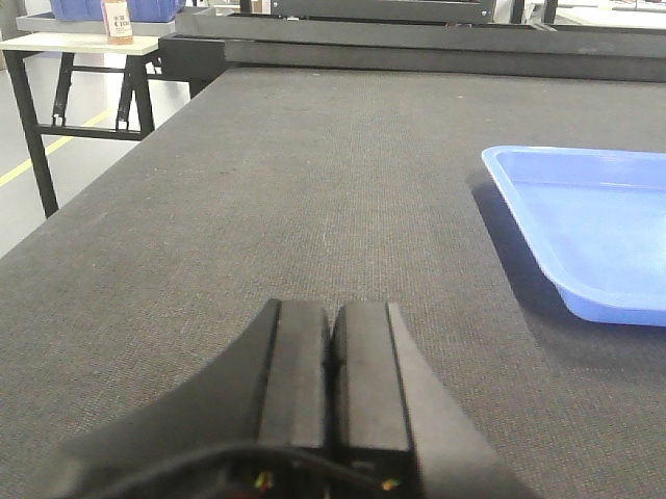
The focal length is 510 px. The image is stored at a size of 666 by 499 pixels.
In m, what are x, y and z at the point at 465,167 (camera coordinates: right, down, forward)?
(0.156, -0.064, 0.556)

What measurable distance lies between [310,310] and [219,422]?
39 millimetres

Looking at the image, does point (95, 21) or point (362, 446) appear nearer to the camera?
point (362, 446)

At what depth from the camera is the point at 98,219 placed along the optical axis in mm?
436

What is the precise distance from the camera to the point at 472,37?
95.5 centimetres

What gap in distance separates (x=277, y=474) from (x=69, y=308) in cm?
30.4

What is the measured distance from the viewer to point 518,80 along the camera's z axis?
0.933 metres

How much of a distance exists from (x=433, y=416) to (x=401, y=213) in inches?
15.05

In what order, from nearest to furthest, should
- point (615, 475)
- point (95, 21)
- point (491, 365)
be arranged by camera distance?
point (615, 475), point (491, 365), point (95, 21)

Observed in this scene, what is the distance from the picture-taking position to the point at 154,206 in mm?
460

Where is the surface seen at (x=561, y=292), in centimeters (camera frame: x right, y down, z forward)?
(14.6, 4.0, 31.3)

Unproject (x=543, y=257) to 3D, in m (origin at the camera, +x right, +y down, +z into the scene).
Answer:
(0.141, 0.019, 0.327)

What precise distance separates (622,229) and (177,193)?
386mm

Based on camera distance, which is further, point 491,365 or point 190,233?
point 190,233

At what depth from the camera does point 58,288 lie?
0.347m

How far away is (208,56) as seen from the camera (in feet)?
3.223

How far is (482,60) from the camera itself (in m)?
0.963

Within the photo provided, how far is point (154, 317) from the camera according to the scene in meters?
0.320

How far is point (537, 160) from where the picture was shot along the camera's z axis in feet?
1.645

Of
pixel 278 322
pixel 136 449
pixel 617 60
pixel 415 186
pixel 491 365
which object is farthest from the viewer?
pixel 617 60

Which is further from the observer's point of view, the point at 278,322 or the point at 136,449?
the point at 278,322

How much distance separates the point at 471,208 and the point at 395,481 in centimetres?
41.6
